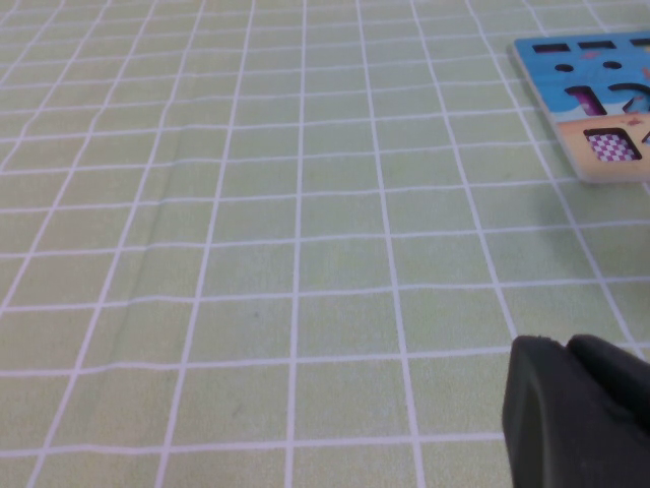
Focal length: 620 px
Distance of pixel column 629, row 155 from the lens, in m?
About 0.371 m.
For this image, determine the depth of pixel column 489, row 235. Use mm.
About 331 mm from the camera.
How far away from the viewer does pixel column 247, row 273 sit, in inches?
Depth: 12.9 in.
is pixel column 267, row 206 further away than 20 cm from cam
Yep
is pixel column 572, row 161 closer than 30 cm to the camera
Nope
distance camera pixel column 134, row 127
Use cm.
Around 45.6 cm.
